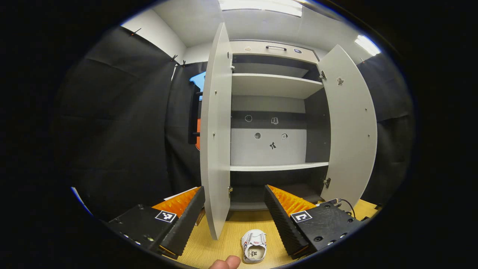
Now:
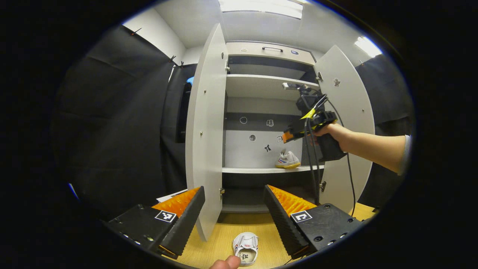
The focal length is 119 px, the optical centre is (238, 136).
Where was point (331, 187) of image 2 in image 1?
[335, 184]
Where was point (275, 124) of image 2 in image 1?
[279, 121]
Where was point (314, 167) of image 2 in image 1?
[319, 164]
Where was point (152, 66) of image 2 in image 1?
[154, 66]
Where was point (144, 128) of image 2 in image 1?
[149, 128]
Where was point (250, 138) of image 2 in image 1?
[255, 135]
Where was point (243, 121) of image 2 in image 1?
[248, 119]
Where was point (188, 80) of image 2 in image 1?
[191, 79]
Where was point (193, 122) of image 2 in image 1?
[207, 123]
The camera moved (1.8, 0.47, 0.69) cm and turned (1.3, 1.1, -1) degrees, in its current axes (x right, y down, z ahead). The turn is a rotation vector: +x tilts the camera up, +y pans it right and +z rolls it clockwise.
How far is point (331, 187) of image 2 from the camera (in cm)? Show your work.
In image 1: (335, 184)
Lens distortion: too large to triangulate
Depth ≈ 31.0 cm
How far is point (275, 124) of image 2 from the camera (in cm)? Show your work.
In image 1: (279, 121)
Lens distortion: small
Corrected for the turn = (279, 121) rotated by (-1.3, -1.1, 1) degrees = (277, 125)
Shift in x = 277 − 275 = 2 px, too small to triangulate
Depth ≈ 68.2 cm
